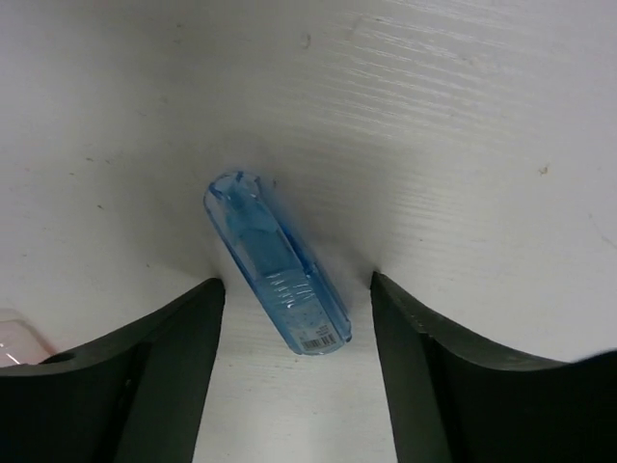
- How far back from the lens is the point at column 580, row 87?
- Around 0.112m.
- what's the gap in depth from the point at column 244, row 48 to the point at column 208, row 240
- Around 0.037m.
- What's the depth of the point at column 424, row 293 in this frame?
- Around 0.159m.
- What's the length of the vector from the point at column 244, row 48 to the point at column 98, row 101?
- Around 0.046m.
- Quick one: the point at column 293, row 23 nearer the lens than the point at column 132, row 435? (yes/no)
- No.
